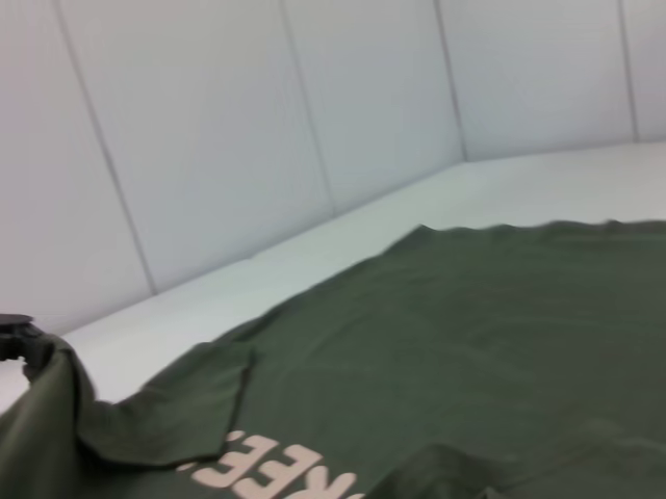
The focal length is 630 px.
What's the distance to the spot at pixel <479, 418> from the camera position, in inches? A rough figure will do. 16 inches
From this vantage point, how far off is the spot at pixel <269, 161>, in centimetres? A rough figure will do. 112 centimetres
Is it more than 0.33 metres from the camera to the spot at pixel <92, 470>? yep
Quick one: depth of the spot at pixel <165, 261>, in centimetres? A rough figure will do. 102 centimetres
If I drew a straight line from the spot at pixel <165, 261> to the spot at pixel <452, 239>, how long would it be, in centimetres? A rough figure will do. 47 centimetres
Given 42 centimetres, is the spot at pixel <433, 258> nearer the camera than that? nope
